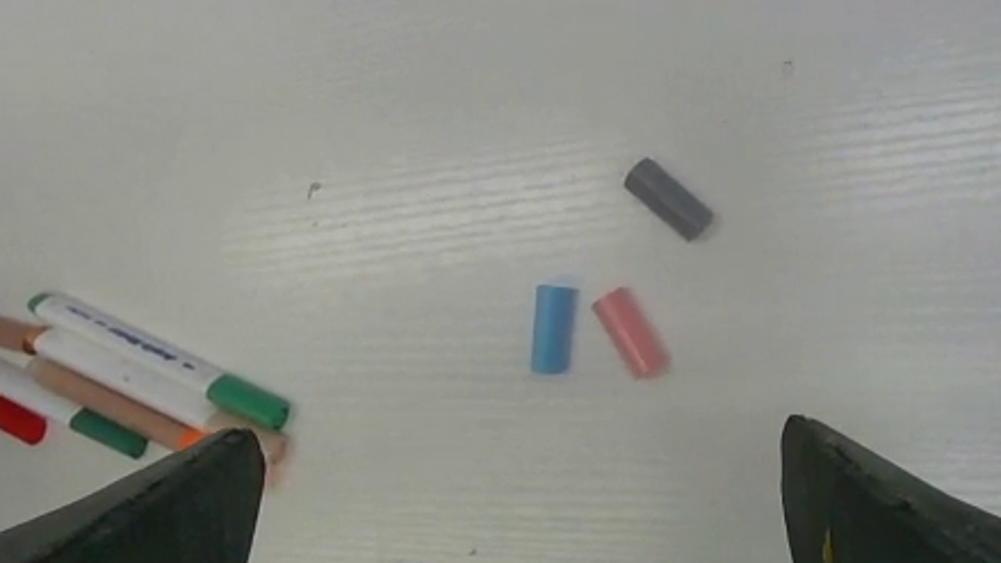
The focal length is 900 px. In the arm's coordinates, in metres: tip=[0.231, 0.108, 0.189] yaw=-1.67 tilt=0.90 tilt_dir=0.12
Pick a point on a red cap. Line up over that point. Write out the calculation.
Red cap: at (619, 311)
Where the gripper would land: (669, 381)
Error right in the image ≈ -0.016 m
Error up in the image ≈ 0.025 m
Image right, in the arm's axes = (cos(yaw), sin(yaw)) = (cos(-1.67), sin(-1.67)) = (-0.099, -0.995)
Image up, in the arm's axes = (-sin(yaw), cos(yaw)) = (0.995, -0.099)
Move = error right × image right + error up × image up = -0.016 × (-0.099, -0.995) + 0.025 × (0.995, -0.099) = (0.026, 0.013) m
Target = tip + move = (0.231, 0.108) + (0.026, 0.013) = (0.257, 0.121) m
Length of the move = √(0.026² + 0.013²) = 0.029 m
Lined up before moving (within 0.02 m)? 0.029 ≥ 0.02, so no
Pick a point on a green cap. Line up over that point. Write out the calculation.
Green cap: at (233, 393)
Where the gripper would land: (669, 381)
Error right in the image ≈ -0.166 m
Error up in the image ≈ -0.004 m
Image right, in the arm's axes = (cos(yaw), sin(yaw)) = (cos(-1.67), sin(-1.67)) = (-0.099, -0.995)
Image up, in the arm's axes = (-sin(yaw), cos(yaw)) = (0.995, -0.099)
Move = error right × image right + error up × image up = -0.166 × (-0.099, -0.995) + (-0.004) × (0.995, -0.099) = (0.012, 0.166) m
Target = tip + move = (0.231, 0.108) + (0.012, 0.166) = (0.243, 0.274) m
Length of the move = √(0.012² + 0.166²) = 0.166 m
Lined up before moving (within 0.02 m)? 0.166 ≥ 0.02, so no
